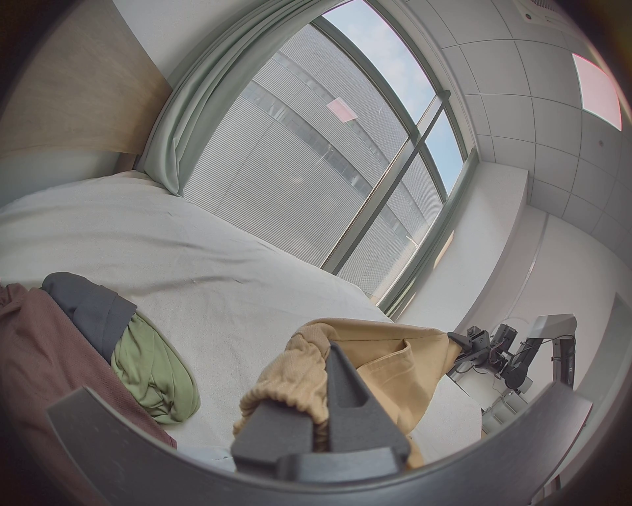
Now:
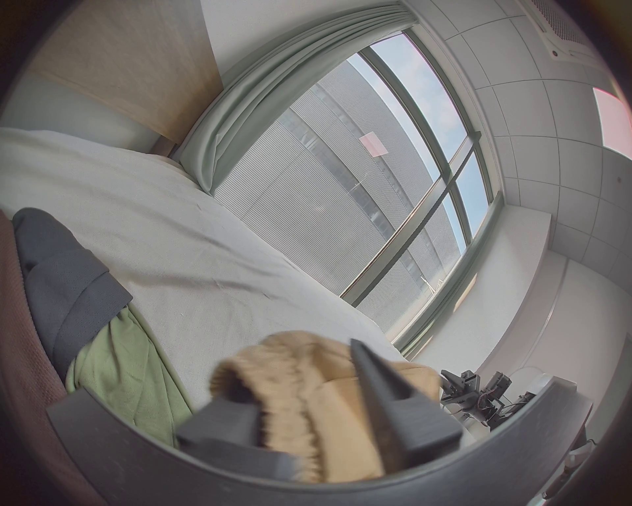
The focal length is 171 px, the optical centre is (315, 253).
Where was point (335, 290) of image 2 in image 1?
[318, 257]
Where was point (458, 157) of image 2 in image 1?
[427, 117]
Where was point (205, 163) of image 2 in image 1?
[168, 167]
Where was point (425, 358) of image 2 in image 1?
[410, 316]
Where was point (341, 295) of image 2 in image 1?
[323, 262]
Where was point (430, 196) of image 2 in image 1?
[400, 157]
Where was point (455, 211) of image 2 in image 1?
[427, 170]
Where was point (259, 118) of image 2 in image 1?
[211, 112]
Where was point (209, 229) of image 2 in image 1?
[182, 233]
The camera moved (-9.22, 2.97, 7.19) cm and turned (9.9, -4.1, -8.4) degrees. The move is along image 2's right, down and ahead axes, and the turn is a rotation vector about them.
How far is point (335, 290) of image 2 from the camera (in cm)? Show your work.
In image 1: (318, 257)
Lens distortion: small
Corrected for the turn = (318, 257) rotated by (-9.9, 4.1, 8.4) degrees = (328, 288)
Shift in x = 328 - 335 = -7 px, too small to triangulate
Depth by eye: about 143.4 cm
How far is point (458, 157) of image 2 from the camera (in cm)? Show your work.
In image 1: (427, 117)
Lens distortion: too large to triangulate
Depth by eye: about 136.4 cm
